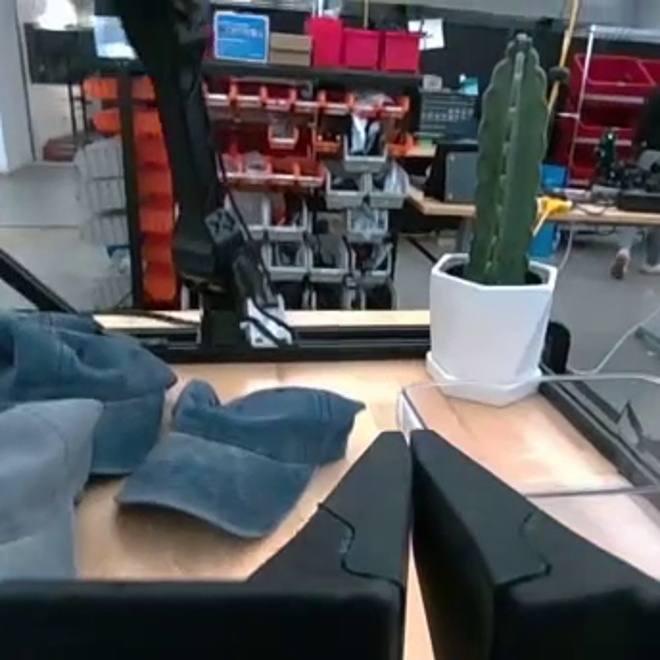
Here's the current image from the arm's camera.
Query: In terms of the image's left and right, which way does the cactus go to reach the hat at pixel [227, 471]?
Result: left
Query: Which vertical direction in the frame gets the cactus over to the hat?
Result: down
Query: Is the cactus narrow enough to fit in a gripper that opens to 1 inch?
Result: No
